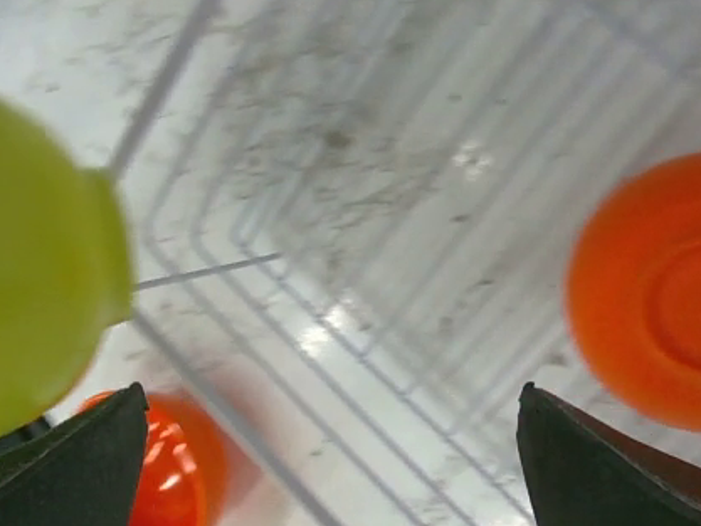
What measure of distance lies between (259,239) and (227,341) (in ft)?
0.221

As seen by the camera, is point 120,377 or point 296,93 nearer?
point 296,93

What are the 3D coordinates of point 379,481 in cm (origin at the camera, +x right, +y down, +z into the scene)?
(1.6, 12.2, 36.0)

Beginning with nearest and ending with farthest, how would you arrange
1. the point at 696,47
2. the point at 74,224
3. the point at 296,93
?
1. the point at 74,224
2. the point at 696,47
3. the point at 296,93

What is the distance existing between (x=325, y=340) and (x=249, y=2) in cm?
19.8

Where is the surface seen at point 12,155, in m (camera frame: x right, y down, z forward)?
(-0.086, -0.027, 0.167)

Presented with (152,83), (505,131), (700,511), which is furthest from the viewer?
(152,83)

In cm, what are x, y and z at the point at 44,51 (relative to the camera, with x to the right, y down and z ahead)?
(-21.2, -14.6, 46.2)

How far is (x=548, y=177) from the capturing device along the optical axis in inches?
12.49

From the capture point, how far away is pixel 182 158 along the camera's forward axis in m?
0.412

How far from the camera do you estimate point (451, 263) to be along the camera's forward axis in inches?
13.35

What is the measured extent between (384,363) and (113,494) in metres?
0.241

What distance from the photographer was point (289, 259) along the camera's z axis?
0.381 m

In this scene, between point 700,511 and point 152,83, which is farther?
point 152,83

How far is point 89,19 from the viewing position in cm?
44.3

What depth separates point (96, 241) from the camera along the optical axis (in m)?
0.180

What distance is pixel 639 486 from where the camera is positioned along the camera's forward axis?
0.295 feet

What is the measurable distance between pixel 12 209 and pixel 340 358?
0.759 feet

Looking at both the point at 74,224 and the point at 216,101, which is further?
the point at 216,101

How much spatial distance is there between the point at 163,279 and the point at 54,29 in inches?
7.58

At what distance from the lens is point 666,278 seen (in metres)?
0.227

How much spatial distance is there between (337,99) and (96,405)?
0.266 metres

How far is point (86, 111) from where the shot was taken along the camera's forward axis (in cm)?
44.7
